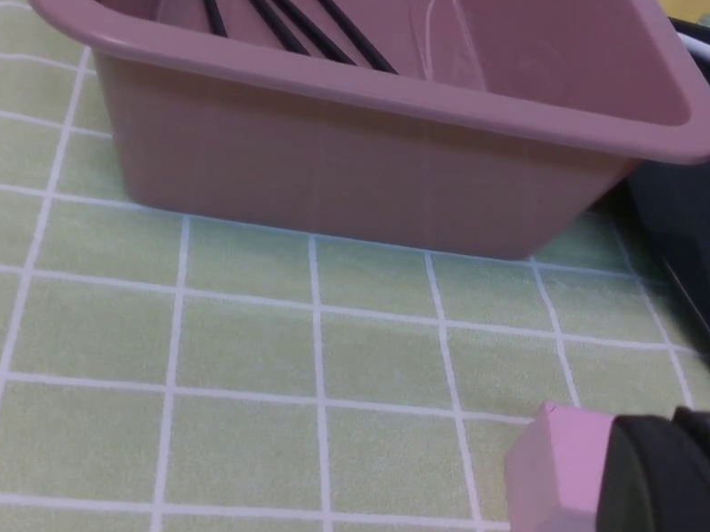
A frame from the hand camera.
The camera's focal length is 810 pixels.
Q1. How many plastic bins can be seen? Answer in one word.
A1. One

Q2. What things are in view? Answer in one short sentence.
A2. There is a plastic bin, some thin black sticks, a pink block, a green gridded surface, a dark object at the right and part of a black gripper.

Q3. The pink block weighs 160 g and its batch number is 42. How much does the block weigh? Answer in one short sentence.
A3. The block weighs 160 g.

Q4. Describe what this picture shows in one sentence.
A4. A dusky pink plastic bin holding thin black sticks sits on a green surface with white grid lines, with a pink block near a black gripper finger at the lower right.

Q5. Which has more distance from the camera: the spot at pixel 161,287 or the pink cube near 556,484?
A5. The spot at pixel 161,287

